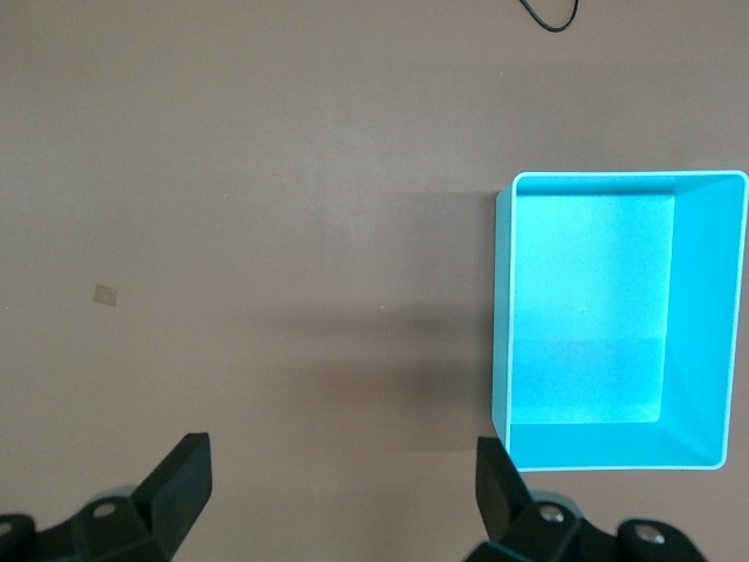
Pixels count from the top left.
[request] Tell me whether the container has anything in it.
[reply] It looks empty.
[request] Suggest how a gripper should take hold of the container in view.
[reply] Pinch one side wall at the rim.
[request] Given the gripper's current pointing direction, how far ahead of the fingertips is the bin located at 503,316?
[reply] Estimated 352 mm.
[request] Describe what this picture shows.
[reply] A blue rectangular bin sits on a plain brownish-grey surface, with two black gripper fingers at the bottom edge and a bit of dark cable at the top.
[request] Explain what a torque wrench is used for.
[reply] It tightens a bolt or nut to a chosen torque.
